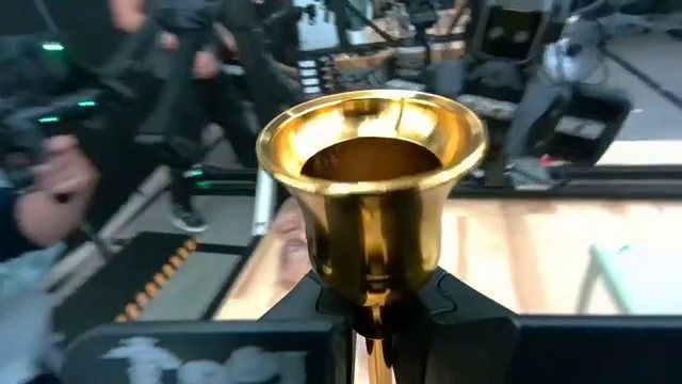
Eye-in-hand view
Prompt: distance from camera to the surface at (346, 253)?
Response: About 64 millimetres.

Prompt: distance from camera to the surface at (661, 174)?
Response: About 516 millimetres.

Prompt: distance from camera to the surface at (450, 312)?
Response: About 60 millimetres.

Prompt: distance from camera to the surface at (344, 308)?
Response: About 63 millimetres.

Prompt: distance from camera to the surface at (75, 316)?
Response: About 1597 millimetres.

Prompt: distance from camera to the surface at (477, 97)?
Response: About 285 millimetres.

